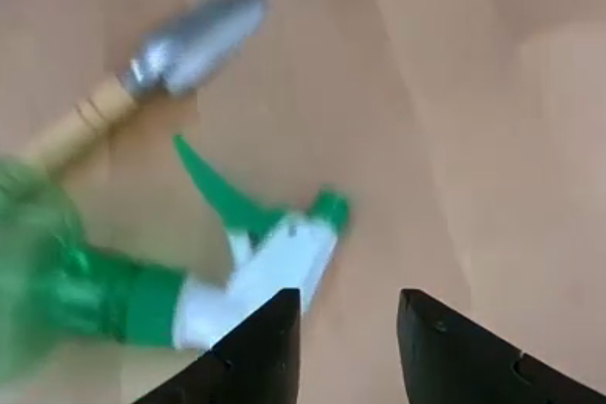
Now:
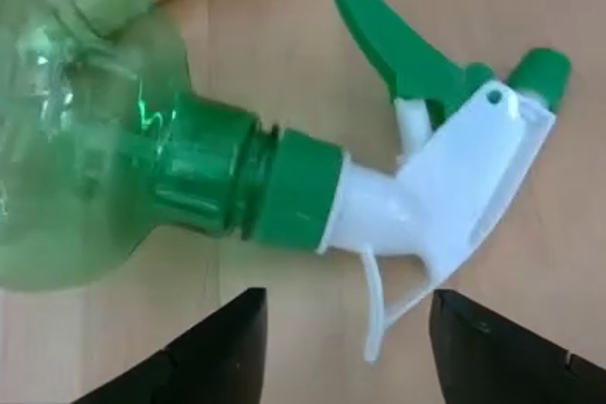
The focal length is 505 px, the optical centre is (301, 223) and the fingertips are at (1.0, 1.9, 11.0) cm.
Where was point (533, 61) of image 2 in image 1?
[323, 198]
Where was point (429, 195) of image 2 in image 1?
[250, 299]
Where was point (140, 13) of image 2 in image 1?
[42, 185]
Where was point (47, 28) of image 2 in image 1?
out of view
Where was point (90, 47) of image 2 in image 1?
[6, 214]
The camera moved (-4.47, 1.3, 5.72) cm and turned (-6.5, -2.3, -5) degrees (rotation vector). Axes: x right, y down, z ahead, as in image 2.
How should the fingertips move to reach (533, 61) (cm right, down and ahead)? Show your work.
Match in image 1: (323, 198)
Lens distortion: small
Without the rotation = (323, 198) rotated by (6.5, 2.3, 5) degrees = (348, 143)
Parallax in x = 348 - 533 = -185 px
Pixels from centre = 348 - 301 = 47 px
Depth = (focal length × move right - pixels from centre × move ahead) / parallax = (505 × (-4.47) - 47 × 5.72) / (-185) = (-2257.35 - 268.84) / (-185) = -2526.19 / (-185) = 13.7 cm
Right of the camera = (x - centre x) × depth / focal length = (533 - 301) × 13.7 / 505 = 6.3 cm
Down from the camera = (y - centre y) × depth / focal length = (61 - 223) × 13.7 / 505 = -4.4 cm
From the fingertips = (right, down, depth) - fingertips = (6.3, -4.4, 13.7) - (1.0, 1.9, 11.0) = (5.3, -6.3, 2.7) cm
Between the fingers? no
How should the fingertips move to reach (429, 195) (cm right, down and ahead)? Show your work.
Match in image 1: (250, 299)
Lens distortion: small
Without the rotation = (250, 299) rotated by (6.5, 2.3, 5) degrees = (267, 237)
Parallax in x = 267 - 429 = -162 px
Pixels from centre = 267 - 301 = -34 px
Depth = (focal length × move right - pixels from centre × move ahead) / parallax = (505 × (-4.47) - (-34) × 5.72) / (-162) = (-2257.35 - (-194.48)) / (-162) = -2062.87 / (-162) = 12.7 cm
Right of the camera = (x - centre x) × depth / focal length = (429 - 301) × 12.7 / 505 = 3.2 cm
Down from the camera = (y - centre y) × depth / focal length = (195 - 223) × 12.7 / 505 = -0.7 cm
From the fingertips = (right, down, depth) - fingertips = (3.2, -0.7, 12.7) - (1.0, 1.9, 11.0) = (2.2, -2.6, 1.7) cm
Between the fingers? no
